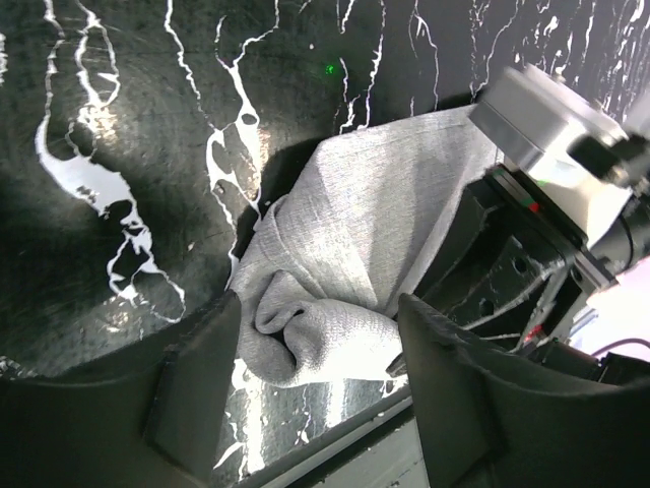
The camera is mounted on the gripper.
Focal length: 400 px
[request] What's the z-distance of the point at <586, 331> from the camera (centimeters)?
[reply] 69.5 centimeters
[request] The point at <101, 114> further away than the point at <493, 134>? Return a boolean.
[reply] false
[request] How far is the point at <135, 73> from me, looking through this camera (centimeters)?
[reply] 13.1 centimeters
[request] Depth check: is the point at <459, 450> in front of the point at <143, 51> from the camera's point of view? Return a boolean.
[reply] true
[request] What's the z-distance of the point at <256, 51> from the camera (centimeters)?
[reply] 15.6 centimeters
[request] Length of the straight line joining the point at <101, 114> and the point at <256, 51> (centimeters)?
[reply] 6.4 centimeters
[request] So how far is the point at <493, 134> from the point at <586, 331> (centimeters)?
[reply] 70.1 centimeters
